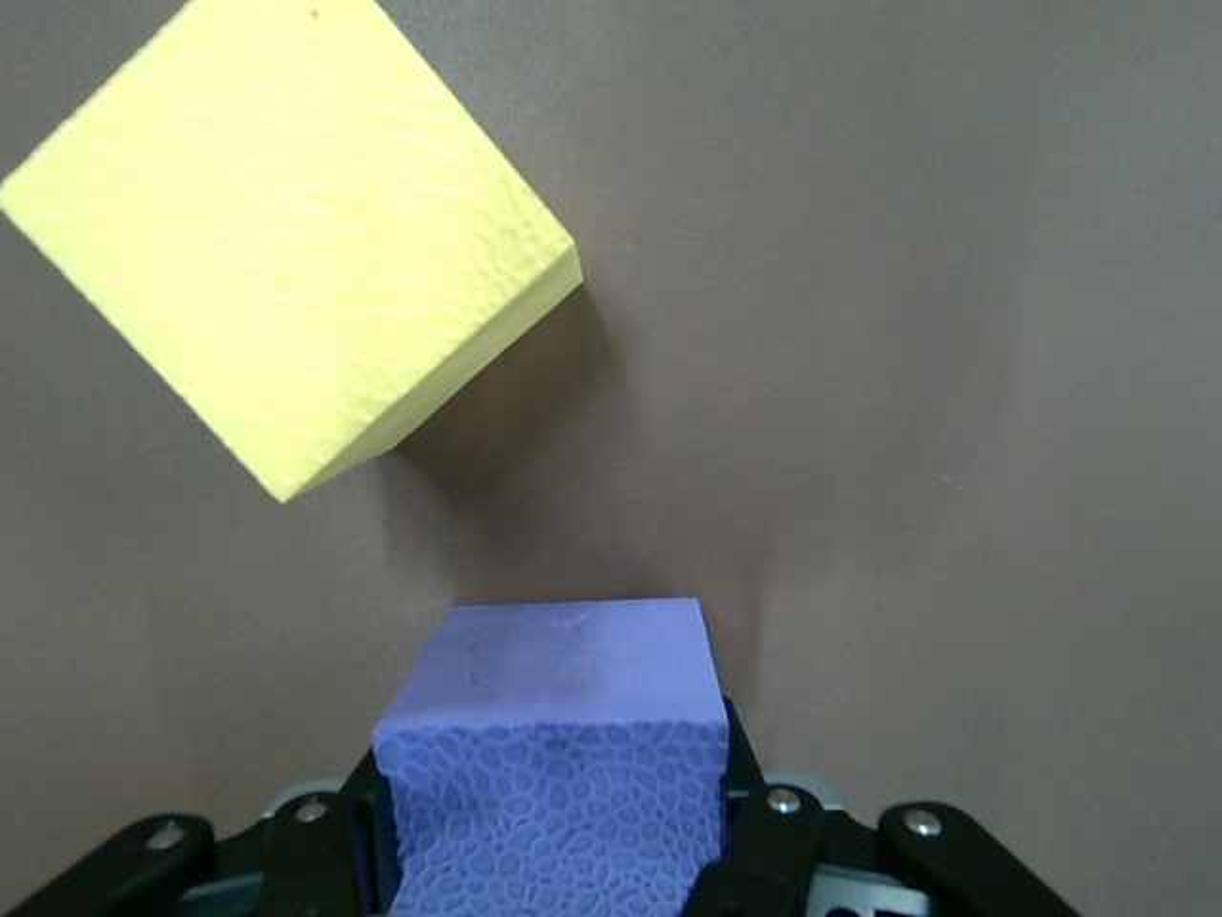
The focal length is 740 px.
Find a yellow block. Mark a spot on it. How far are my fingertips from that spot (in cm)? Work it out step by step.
Where the fingertips would meet: pixel (566, 730), depth ≈ 16.4 cm
Yellow block: pixel (277, 201), depth ≈ 10.9 cm
Ahead = object depth − fingertip depth = 10.9 − 16.4 = -5.5 cm
Right of the fingertips ≈ -3.9 cm
Down from the fingertips ≈ -9.8 cm
Straight-line distance = √(ahead² + right² + down²) = √((-5.5)² + (-3.9)² + (-9.8)²) = 11.9 cm
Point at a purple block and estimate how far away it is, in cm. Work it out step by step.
Location: (554, 736)
Opposite edges: (377, 757), (726, 757)
Size in pixels = 726 − 377 = 349 px
Real size ≈ 5.9 cm
Depth = focal length × real size ÷ size in pixels = 740 × 5.9 ÷ 349 = 12.5 cm
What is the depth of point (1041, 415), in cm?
18.0
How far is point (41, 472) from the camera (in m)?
0.177
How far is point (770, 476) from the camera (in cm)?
18.2
